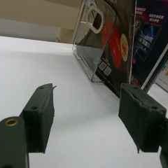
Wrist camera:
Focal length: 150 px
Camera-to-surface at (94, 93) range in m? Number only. 0.308
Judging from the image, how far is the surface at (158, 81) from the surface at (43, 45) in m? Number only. 0.327
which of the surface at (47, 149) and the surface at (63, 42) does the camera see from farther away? surface at (63, 42)
